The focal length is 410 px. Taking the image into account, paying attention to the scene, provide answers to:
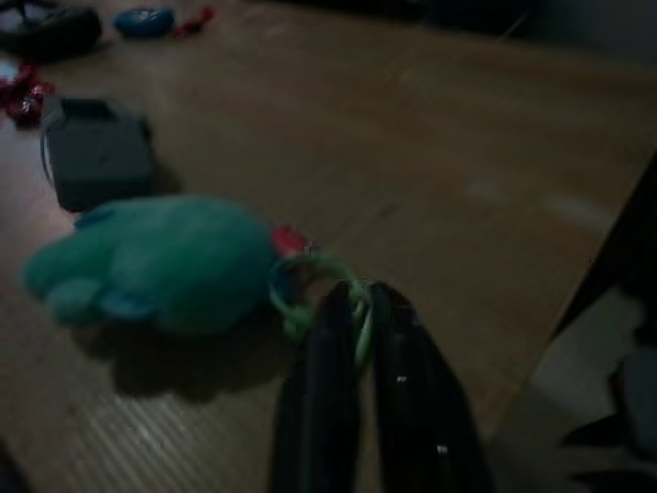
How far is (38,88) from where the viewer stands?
0.402m

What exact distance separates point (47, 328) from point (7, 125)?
0.891 ft

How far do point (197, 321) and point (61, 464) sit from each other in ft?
0.231

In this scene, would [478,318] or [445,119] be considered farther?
[445,119]

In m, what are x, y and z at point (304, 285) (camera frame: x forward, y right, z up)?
(0.203, -0.012, -0.017)

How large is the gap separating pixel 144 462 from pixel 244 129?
0.844 feet

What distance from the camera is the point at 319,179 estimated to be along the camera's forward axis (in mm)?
279

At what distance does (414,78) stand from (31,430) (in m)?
0.395

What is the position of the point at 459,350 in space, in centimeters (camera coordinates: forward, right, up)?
(18.2, 5.7, -4.4)

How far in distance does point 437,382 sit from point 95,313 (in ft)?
0.453

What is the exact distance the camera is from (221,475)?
0.147 meters

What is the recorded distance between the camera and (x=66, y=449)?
15.5cm

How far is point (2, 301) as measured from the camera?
0.208 meters

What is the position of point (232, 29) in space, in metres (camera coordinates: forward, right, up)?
(0.554, -0.132, 0.301)

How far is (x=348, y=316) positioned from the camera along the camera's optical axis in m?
0.087

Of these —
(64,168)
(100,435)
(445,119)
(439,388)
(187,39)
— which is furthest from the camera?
(187,39)

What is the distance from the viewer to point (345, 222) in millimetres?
245

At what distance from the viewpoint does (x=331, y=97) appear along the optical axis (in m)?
0.378

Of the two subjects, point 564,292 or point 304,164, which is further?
point 304,164

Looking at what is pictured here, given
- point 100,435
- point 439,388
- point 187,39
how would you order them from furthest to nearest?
point 187,39, point 100,435, point 439,388

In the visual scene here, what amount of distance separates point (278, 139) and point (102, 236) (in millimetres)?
184

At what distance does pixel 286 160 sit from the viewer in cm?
29.9

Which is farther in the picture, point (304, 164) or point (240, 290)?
point (304, 164)
